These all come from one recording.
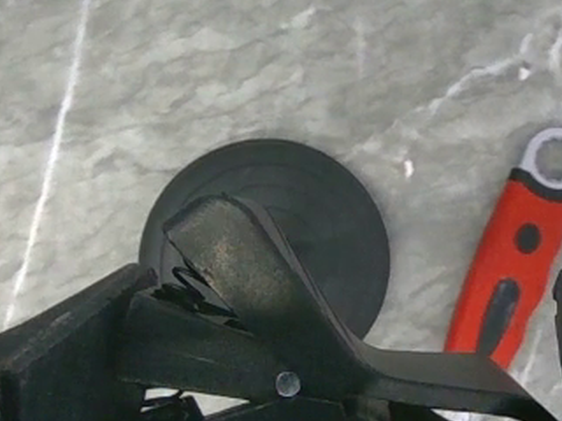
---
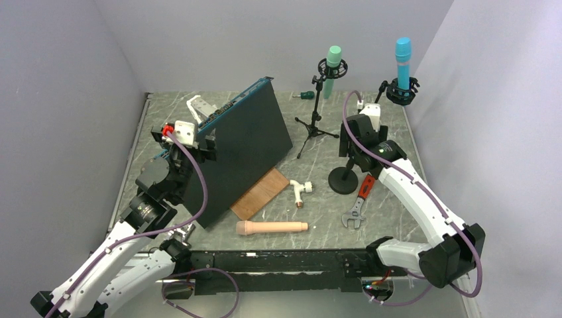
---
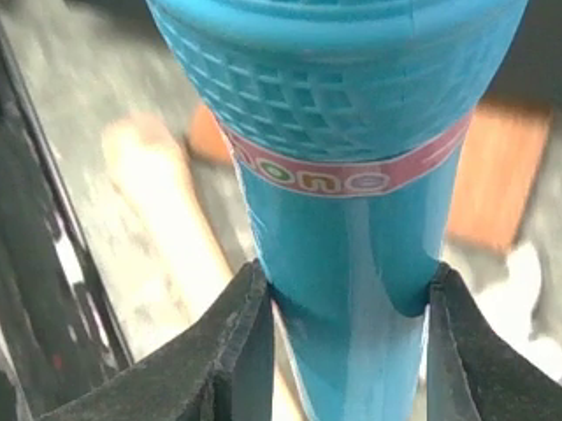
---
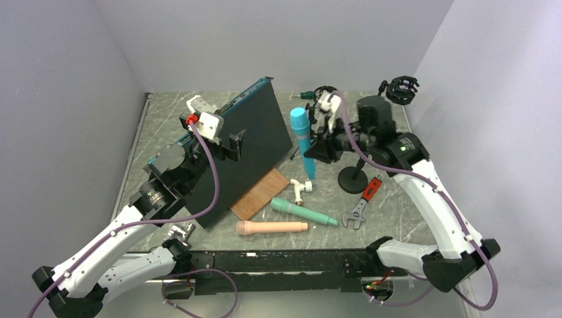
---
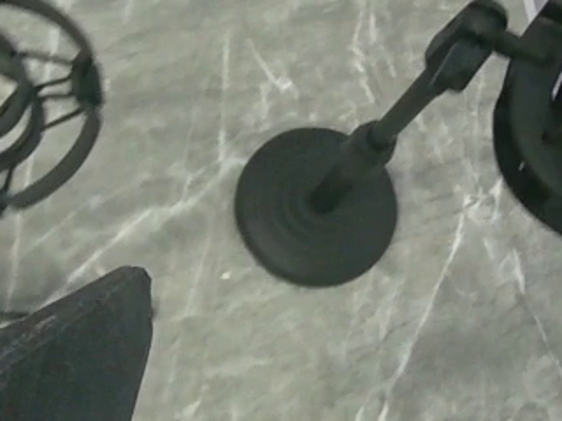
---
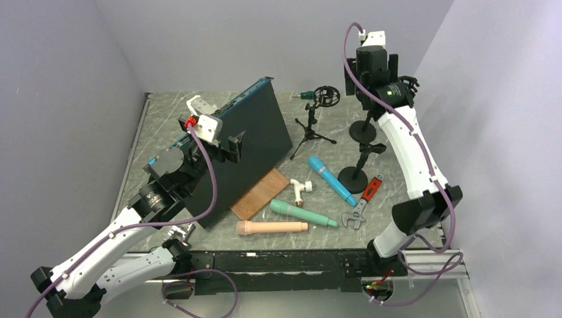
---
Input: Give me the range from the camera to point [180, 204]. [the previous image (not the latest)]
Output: 50.9cm
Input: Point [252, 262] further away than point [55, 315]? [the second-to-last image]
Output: yep
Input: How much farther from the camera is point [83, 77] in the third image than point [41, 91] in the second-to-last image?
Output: 23.7cm
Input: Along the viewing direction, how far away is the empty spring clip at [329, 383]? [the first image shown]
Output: 11.9cm
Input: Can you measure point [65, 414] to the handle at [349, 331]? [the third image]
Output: 6.1cm
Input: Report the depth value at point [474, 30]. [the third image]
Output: 7.2cm
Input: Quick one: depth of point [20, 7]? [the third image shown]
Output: 57.3cm
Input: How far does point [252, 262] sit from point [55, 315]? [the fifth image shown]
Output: 38.9cm
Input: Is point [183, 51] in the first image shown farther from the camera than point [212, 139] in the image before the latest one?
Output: nope
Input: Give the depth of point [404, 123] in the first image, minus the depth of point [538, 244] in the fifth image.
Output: -19.3cm
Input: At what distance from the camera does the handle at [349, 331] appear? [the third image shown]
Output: 13.2cm
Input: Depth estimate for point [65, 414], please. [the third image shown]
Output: 8.0cm
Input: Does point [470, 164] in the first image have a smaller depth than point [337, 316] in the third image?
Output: nope
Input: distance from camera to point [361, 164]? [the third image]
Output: 8.9cm
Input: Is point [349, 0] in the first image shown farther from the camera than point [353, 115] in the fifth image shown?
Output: nope
